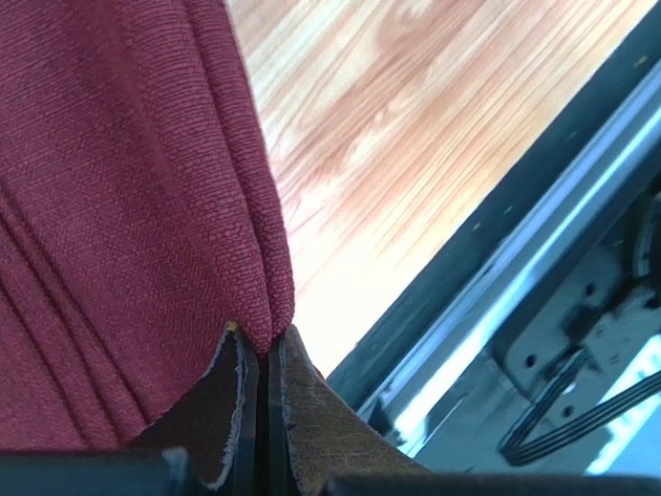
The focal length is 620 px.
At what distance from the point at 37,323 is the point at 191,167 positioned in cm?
6.8

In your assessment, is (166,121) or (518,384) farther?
(518,384)

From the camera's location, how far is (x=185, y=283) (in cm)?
16.1

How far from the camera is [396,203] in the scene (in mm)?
227

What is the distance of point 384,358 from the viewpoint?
24.6 centimetres

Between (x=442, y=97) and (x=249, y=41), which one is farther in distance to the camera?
(x=442, y=97)

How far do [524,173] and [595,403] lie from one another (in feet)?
0.39

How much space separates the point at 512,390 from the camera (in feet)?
0.91

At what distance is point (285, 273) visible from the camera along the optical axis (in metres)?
0.14

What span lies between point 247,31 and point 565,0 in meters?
0.13

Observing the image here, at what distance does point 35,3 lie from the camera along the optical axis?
14.5 centimetres

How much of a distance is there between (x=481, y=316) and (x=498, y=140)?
7.1 cm

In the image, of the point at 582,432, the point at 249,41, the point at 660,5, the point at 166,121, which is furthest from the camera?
the point at 582,432

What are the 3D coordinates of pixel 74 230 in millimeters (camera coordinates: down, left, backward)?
(-5, 69, -160)

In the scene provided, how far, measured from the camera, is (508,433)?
0.917 feet

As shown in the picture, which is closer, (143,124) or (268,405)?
(268,405)

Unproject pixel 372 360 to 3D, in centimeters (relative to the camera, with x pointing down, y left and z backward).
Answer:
(4.4, -1.5, -24.2)

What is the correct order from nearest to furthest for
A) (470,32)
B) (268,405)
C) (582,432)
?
1. (268,405)
2. (470,32)
3. (582,432)

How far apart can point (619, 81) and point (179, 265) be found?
205mm

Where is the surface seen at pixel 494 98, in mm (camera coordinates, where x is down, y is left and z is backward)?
(-55, -60, -238)

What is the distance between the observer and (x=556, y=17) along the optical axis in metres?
0.24

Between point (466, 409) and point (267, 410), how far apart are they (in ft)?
0.62

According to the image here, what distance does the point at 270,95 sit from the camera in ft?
0.63
